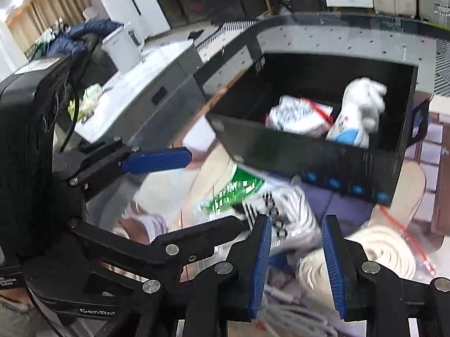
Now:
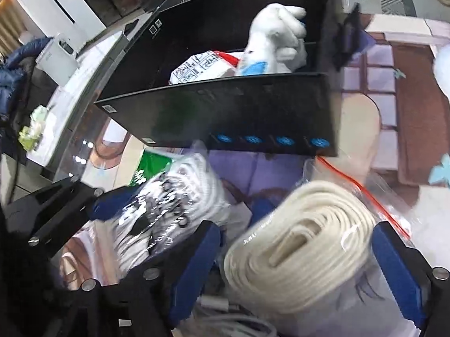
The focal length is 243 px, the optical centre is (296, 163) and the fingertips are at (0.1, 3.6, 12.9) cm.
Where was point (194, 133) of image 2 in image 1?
[286, 165]
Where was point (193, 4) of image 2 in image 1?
[296, 56]
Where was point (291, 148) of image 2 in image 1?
[360, 194]
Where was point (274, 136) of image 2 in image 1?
[351, 184]
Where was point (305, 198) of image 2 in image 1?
[370, 235]
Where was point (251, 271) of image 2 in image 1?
[320, 276]
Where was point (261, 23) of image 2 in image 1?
[355, 96]
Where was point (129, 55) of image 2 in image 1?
[236, 85]
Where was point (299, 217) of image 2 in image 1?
[364, 247]
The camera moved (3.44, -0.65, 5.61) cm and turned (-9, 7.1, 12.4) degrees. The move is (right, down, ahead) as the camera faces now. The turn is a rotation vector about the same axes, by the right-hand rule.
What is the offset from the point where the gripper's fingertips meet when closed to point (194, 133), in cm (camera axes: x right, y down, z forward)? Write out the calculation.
Match in image 1: (286, 165)
Lens distortion: too large to triangulate
Depth ≈ 15.3 cm
Right of the camera ≈ -6.9 cm
Down from the camera ≈ -2.0 cm
Offset = (right, down, depth) − fingertips = (-6.9, -2.0, 15.3) − (0.1, 3.6, 12.9) = (-7.0, -5.6, 2.4) cm
If I closed now, would that point be between the fingertips? no
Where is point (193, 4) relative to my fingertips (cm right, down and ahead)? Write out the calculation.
Match in image 1: (296, 56)
Lens distortion: too large to triangulate
Depth ≈ 16.7 cm
Right of the camera ≈ -9.1 cm
Down from the camera ≈ -14.1 cm
Offset = (right, down, depth) − fingertips = (-9.1, -14.1, 16.7) − (0.1, 3.6, 12.9) = (-9.2, -17.7, 3.8) cm
If I closed now, would that point be between the fingertips? no
